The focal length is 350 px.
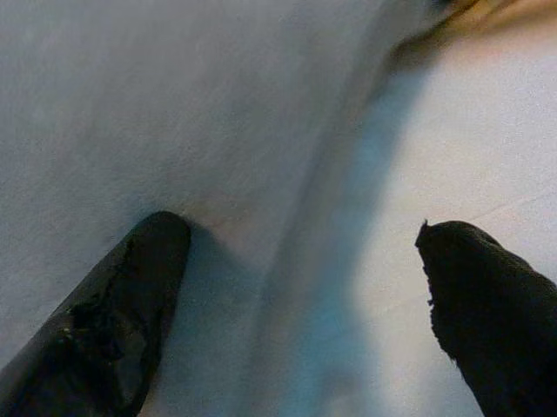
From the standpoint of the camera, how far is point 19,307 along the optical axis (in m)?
0.088

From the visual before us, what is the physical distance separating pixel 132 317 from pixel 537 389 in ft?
0.241

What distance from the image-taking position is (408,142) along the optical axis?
0.212 m

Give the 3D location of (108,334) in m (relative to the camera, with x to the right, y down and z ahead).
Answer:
(-0.029, 0.022, 0.062)

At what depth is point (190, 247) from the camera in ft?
0.311

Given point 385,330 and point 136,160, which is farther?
point 385,330

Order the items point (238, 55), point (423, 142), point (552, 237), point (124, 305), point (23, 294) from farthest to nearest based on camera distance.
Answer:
point (423, 142) → point (552, 237) → point (238, 55) → point (23, 294) → point (124, 305)

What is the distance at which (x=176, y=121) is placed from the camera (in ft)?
0.336

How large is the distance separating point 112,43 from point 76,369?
0.085 meters

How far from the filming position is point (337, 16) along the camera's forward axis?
0.411ft

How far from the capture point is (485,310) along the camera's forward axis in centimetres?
7.4

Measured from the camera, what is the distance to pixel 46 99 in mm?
98

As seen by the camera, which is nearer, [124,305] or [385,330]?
[124,305]

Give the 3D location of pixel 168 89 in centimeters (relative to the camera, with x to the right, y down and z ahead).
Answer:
(-3.2, -3.4, 10.3)

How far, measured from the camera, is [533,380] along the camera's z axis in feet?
0.203

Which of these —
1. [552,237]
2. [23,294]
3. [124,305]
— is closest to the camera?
[124,305]

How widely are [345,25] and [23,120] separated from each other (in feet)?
0.354

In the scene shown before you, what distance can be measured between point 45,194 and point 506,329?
11.5 centimetres

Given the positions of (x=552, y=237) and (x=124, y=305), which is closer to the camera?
(x=124, y=305)

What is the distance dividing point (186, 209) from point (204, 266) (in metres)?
0.019

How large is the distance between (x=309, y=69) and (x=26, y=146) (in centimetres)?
8.8

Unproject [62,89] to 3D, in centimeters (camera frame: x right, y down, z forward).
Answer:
(-6.0, -3.2, 9.9)

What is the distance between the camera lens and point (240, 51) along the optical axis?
0.109 meters
